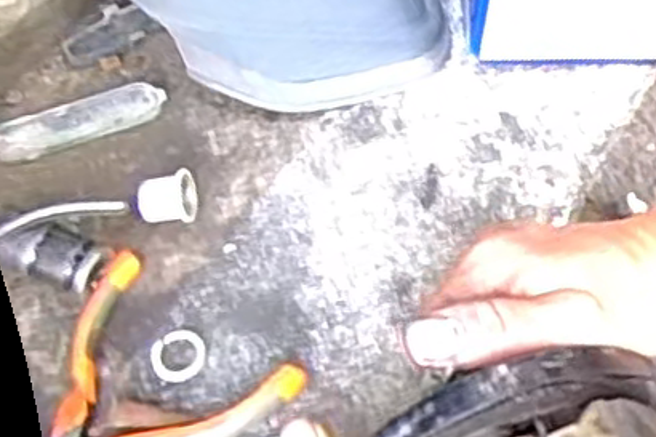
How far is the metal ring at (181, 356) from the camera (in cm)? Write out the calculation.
Edges: (149, 356), (207, 356)
True size ≈ 2.8 cm
Size in the image = 207 - 149 = 58 px
Focal length ≈ 970 px
Distance = focal length * true size / size in the image = 970 * 2.8 / 58 = 46.8 cm
